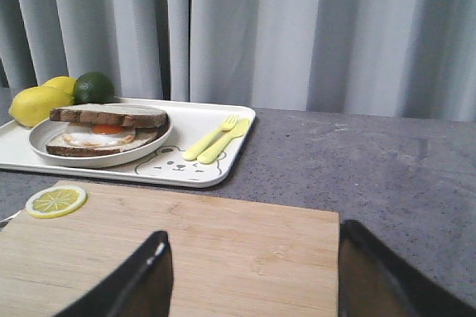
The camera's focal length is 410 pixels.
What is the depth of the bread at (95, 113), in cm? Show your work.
Real size ≈ 16.1 cm
Opposite edges: (51, 110), (166, 119)
Size in pixels = √((166 − 51)² + (119 − 110)²) = 115 px
Depth = focal length × real size / size in pixels = 410 × 16.1 / 115 = 57.4 cm
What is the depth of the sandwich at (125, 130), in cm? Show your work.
Real size ≈ 14.1 cm
Opposite edges: (64, 130), (165, 130)
Size in pixels = 165 − 64 = 101 px
Depth = focal length × real size / size in pixels = 410 × 14.1 / 101 = 57.2 cm
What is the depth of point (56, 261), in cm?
36.1
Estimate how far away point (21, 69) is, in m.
0.858
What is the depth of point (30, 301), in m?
0.322
